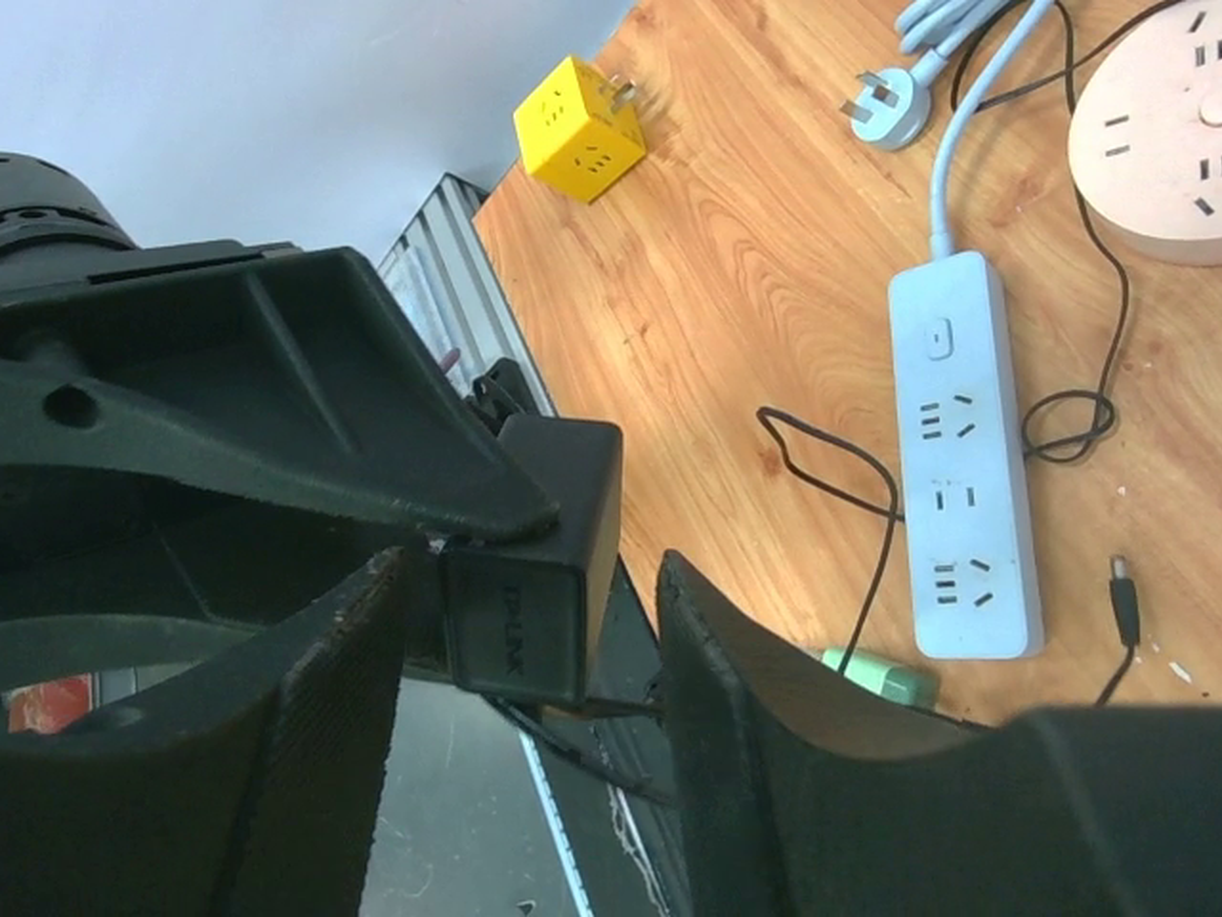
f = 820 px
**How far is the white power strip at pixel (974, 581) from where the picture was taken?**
It's about 33.0 cm away.

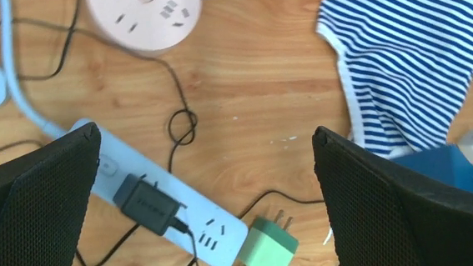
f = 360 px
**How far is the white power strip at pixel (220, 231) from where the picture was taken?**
It's about 30.3 cm away.

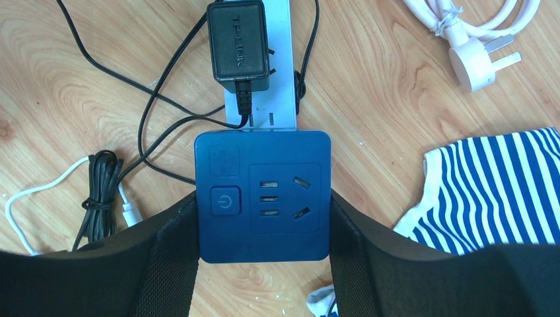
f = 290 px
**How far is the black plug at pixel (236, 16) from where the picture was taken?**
It's about 12.5 cm away.

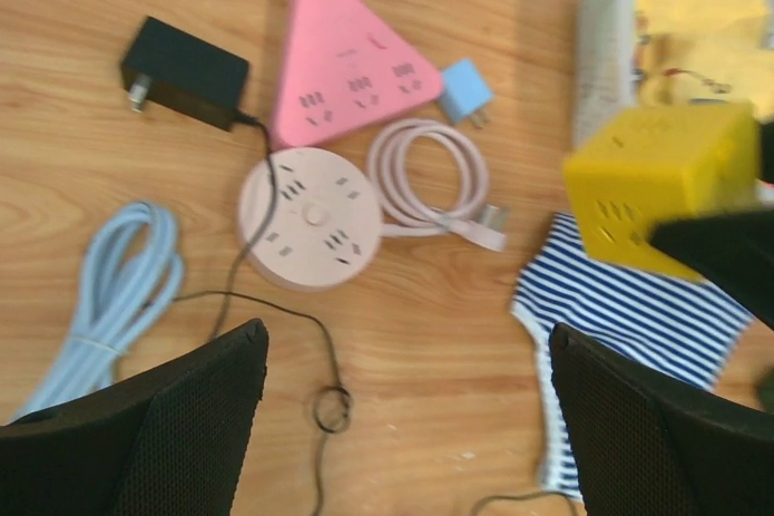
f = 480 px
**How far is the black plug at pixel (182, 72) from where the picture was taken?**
It's about 31.5 cm away.

